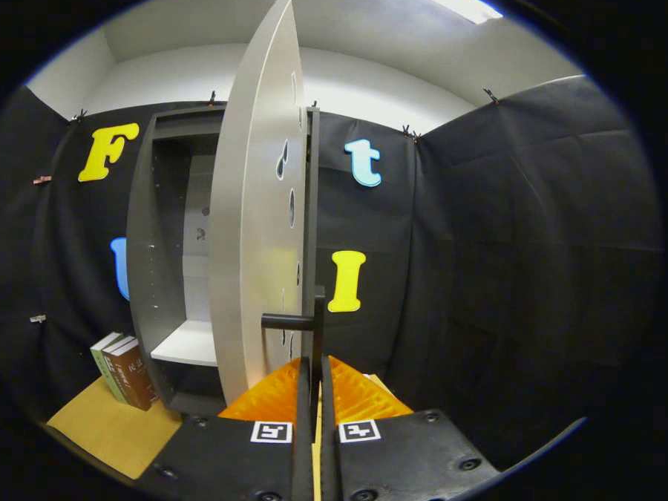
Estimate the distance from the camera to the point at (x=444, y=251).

107.5 cm.

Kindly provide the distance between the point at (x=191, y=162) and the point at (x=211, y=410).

83.0 cm.

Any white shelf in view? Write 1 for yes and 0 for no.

1

